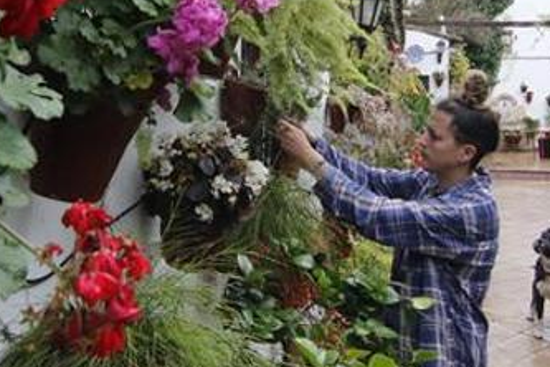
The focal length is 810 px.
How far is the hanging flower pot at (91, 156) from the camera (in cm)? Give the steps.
Opposite edges: (31, 125), (141, 125)
Real size ≈ 22.0 cm
Size in the image = 141 - 31 = 110 px
Depth = focal length · real size / size in the image = 810 · 22.0 / 110 = 162.0 cm
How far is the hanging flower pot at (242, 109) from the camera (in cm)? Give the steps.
Opposite edges: (243, 81), (243, 135)
Real size ≈ 17.4 cm
Size in the image = 135 - 81 = 54 px
Depth = focal length · real size / size in the image = 810 · 17.4 / 54 = 261.0 cm
